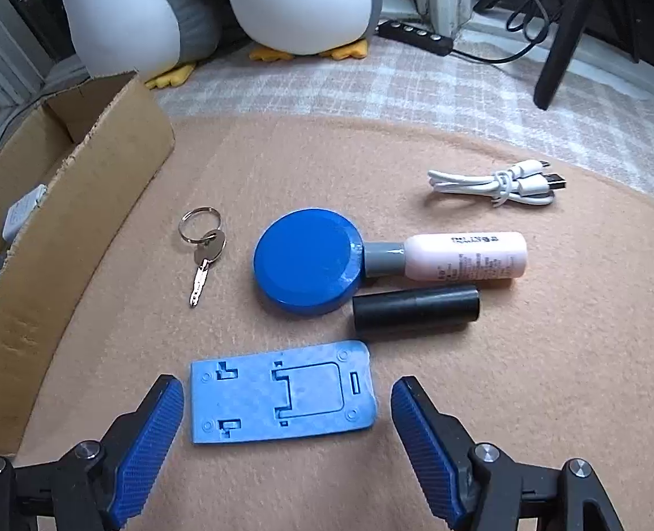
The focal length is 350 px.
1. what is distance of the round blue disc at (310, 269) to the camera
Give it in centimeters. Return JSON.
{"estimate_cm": 14.9}
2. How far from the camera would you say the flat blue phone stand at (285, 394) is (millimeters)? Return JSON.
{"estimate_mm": 133}
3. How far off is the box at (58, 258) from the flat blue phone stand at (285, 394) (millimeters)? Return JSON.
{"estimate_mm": 144}
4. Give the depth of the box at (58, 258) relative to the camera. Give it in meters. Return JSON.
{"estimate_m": 0.151}
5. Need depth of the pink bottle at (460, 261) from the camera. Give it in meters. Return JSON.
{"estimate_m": 0.136}
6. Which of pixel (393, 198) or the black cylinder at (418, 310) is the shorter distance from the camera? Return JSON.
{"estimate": "black cylinder at (418, 310)"}
